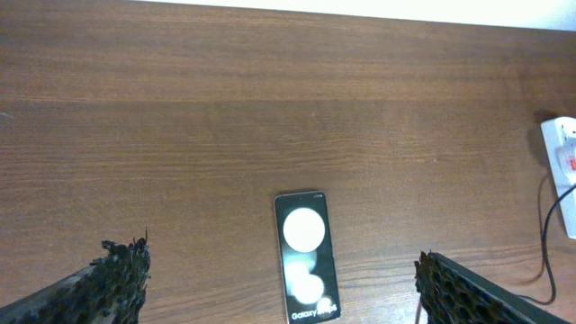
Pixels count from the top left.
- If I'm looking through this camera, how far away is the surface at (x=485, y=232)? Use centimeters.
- 45.5 centimeters
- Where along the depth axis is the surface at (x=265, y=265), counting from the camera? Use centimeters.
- 37.1 centimeters
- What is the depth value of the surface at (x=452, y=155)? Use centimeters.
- 46.9 centimeters
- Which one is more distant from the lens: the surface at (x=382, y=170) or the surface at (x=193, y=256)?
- the surface at (x=382, y=170)
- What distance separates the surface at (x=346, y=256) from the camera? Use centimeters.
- 39.7 centimeters
